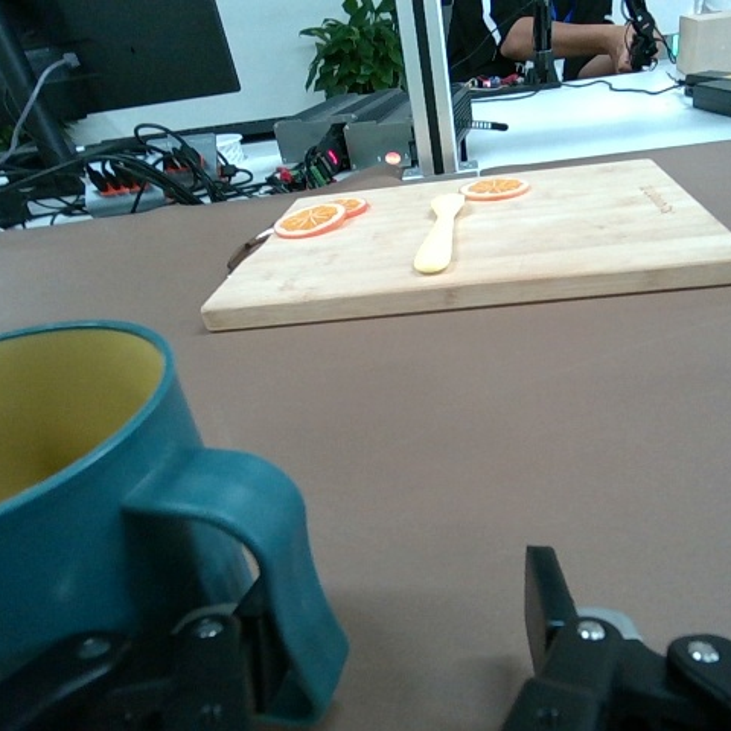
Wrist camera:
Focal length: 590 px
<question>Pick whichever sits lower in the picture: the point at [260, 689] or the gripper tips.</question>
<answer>the point at [260, 689]</answer>
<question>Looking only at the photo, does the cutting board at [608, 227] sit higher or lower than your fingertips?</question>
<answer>higher</answer>
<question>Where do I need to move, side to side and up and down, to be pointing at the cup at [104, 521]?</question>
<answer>2.0 inches to the left / 1.6 inches up</answer>
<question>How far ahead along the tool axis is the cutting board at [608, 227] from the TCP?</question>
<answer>9.6 inches</answer>
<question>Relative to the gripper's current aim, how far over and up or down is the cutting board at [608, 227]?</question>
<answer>4.5 inches to the right / 5.4 inches up</answer>
